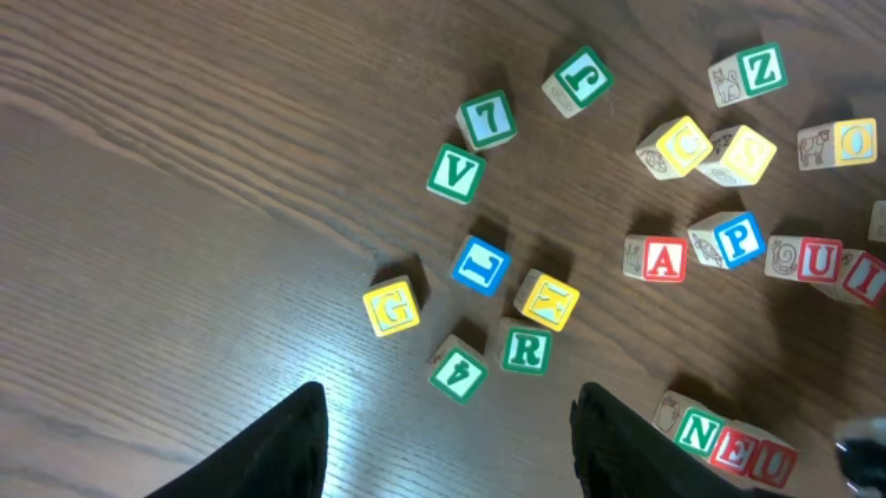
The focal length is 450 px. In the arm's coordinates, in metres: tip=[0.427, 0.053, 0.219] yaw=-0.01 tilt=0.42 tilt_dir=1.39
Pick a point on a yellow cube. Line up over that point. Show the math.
Yellow cube: pixel (546, 299)
Where the gripper would land: (419, 281)
Gap right in the image ~ 0.083 m
Gap up in the image ~ -0.007 m
Image right, in the arm's axes = (cos(yaw), sin(yaw)) = (cos(-0.01), sin(-0.01)) = (1.000, -0.010)
Image up, in the arm's axes = (-sin(yaw), cos(yaw)) = (0.010, 1.000)
Move = gap right * image right + gap up * image up = 0.083 * (1.000, -0.010) + (-0.007) * (0.010, 1.000) = (0.083, -0.008) m
New position = tip + move = (0.427, 0.053) + (0.083, -0.008) = (0.510, 0.045) m
Length of the move = sqrt(0.083**2 + (-0.008)**2) = 0.083 m
Lined up before the move (within 0.02 m)? 0.083 >= 0.02, so no
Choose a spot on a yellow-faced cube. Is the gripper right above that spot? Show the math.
Yellow-faced cube: pixel (389, 298)
Where the gripper would land: (419, 281)
Gap right in the image ~ -0.019 m
Gap up in the image ~ -0.007 m
Image right, in the arm's axes = (cos(yaw), sin(yaw)) = (cos(-0.01), sin(-0.01)) = (1.000, -0.010)
Image up, in the arm's axes = (-sin(yaw), cos(yaw)) = (0.010, 1.000)
Move = gap right * image right + gap up * image up = -0.019 * (1.000, -0.010) + (-0.007) * (0.010, 1.000) = (-0.019, -0.007) m
New position = tip + move = (0.427, 0.053) + (-0.019, -0.007) = (0.408, 0.046) m
Length of the move = sqrt((-0.019)**2 + (-0.007)**2) = 0.02025 m
Lined up (within 0.02 m)? 0.02025 >= 0.02, so no
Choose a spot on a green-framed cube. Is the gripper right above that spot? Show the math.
Green-framed cube: pixel (460, 166)
Where the gripper would land: (419, 281)
Gap right in the image ~ 0.025 m
Gap up in the image ~ 0.077 m
Image right, in the arm's axes = (cos(yaw), sin(yaw)) = (cos(-0.01), sin(-0.01)) = (1.000, -0.010)
Image up, in the arm's axes = (-sin(yaw), cos(yaw)) = (0.010, 1.000)
Move = gap right * image right + gap up * image up = 0.025 * (1.000, -0.010) + 0.077 * (0.010, 1.000) = (0.026, 0.077) m
New position = tip + move = (0.427, 0.053) + (0.026, 0.077) = (0.453, 0.130) m
Length of the move = sqrt(0.026**2 + 0.077**2) = 0.081 m
Lined up (within 0.02 m)? 0.081 >= 0.02, so no
